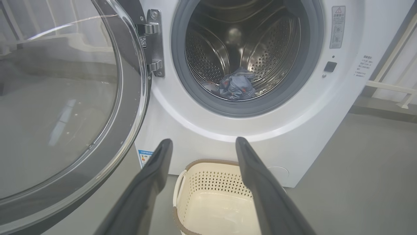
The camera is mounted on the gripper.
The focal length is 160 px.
- Give me the range from the camera to pixel (132,132). (in centimeters)
= 24.4
- Which one's nearer, pixel (207,38) or pixel (314,15)?
= pixel (314,15)
- How far from the camera would you say pixel (209,180) is in centimeters?
= 54.2
- Need to know the nearer one: pixel (223,140) or pixel (353,67).
= pixel (353,67)
- Measure how far pixel (209,180) and pixel (223,140) are from each other. (in centimeters)
= 17.1
